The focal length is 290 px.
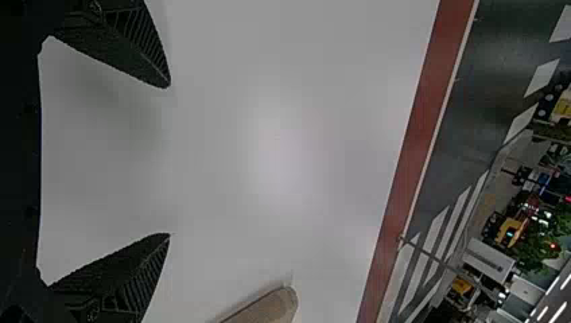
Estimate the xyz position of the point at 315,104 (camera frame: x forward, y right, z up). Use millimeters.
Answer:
(328, 34, 63)

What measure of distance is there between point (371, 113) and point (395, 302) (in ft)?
16.84

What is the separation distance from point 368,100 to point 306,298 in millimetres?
345

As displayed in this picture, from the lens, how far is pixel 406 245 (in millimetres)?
3824

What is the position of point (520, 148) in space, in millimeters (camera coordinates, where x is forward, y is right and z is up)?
(6527, 5311, 262)

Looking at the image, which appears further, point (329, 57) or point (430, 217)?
point (430, 217)

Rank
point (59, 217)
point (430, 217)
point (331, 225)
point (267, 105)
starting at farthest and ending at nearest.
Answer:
point (430, 217) → point (331, 225) → point (267, 105) → point (59, 217)

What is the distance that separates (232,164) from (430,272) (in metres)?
6.43

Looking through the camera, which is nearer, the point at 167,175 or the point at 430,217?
the point at 167,175

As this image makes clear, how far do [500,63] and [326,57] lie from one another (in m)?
4.27

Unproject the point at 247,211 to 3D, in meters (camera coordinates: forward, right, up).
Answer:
(0.323, -0.043, -0.057)

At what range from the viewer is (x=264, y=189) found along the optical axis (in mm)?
327

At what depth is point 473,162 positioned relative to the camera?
4.54 m

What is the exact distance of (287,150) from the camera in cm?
32.7

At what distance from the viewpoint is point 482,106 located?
3.73m

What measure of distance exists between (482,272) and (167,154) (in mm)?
7625

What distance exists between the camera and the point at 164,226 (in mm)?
261

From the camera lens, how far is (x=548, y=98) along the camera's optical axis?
6.92 meters

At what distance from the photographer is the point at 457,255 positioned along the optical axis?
6.48m

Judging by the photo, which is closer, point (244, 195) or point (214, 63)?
point (214, 63)

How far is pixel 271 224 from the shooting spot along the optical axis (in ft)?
1.18

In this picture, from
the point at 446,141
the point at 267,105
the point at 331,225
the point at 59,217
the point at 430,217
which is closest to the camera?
the point at 59,217

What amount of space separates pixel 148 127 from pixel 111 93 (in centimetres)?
3.5
